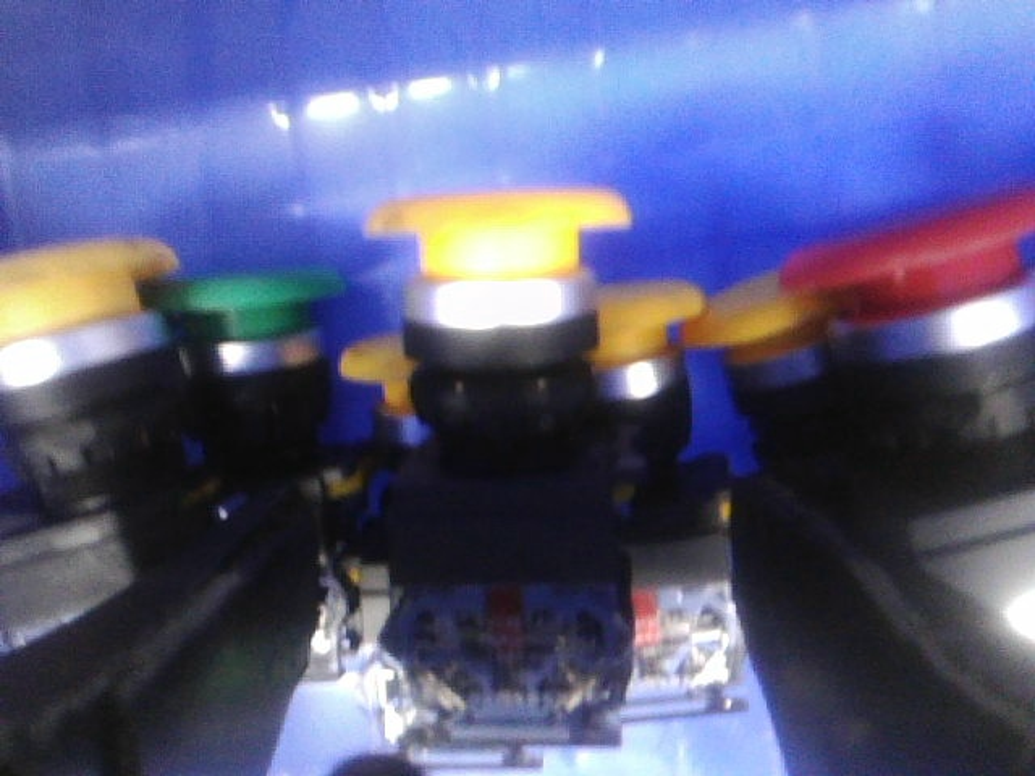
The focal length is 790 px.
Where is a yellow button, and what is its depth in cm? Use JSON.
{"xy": [494, 235], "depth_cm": 10.5}
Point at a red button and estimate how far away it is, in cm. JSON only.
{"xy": [914, 267], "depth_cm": 10.6}
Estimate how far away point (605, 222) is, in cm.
10.9
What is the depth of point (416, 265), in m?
0.171
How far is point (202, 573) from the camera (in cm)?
8.5
